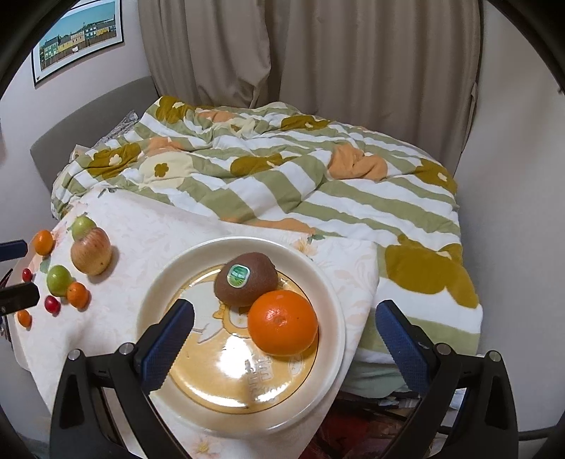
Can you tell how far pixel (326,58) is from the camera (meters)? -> 0.851
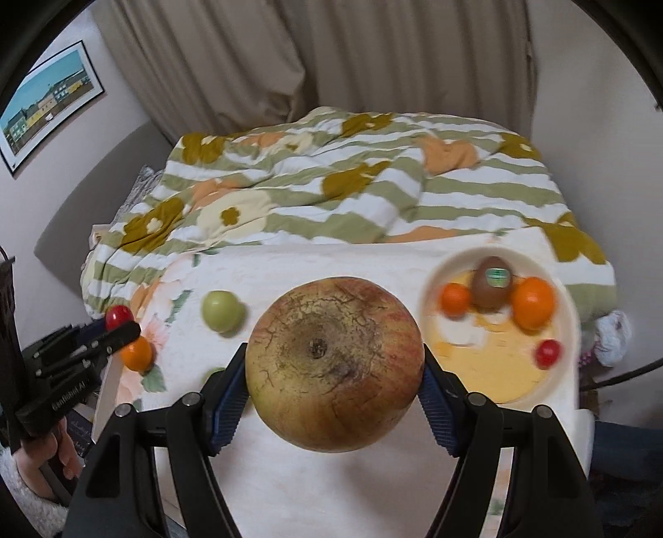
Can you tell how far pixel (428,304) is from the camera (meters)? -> 0.257
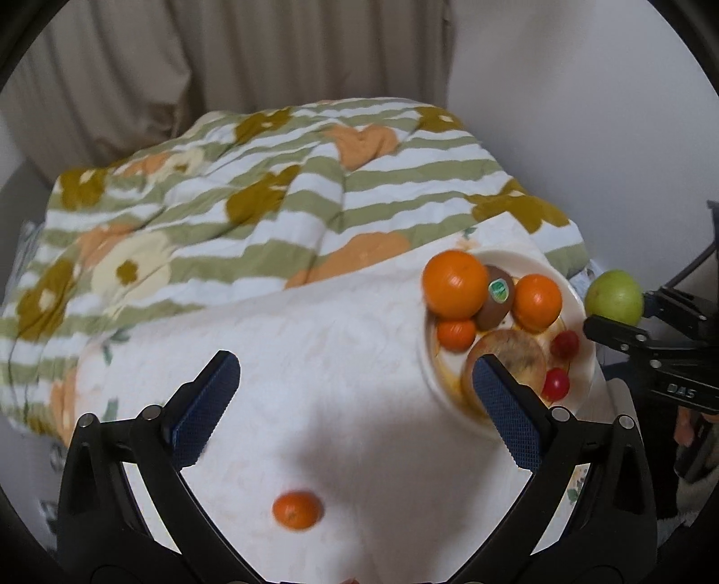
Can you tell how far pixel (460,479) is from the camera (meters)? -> 0.179
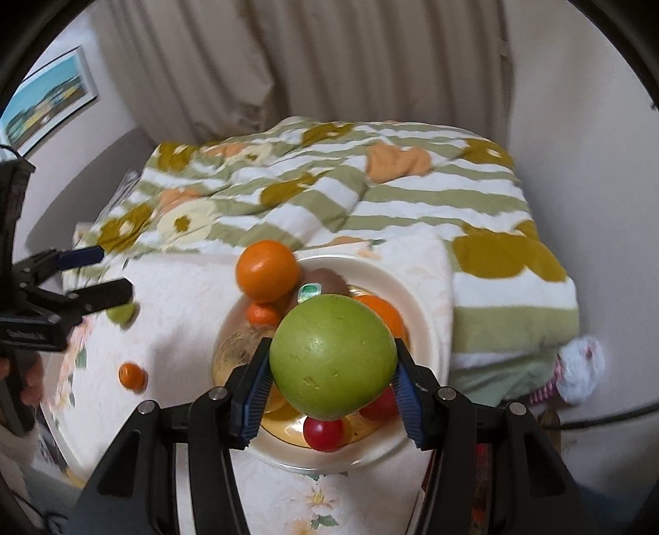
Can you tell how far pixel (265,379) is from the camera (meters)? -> 0.093
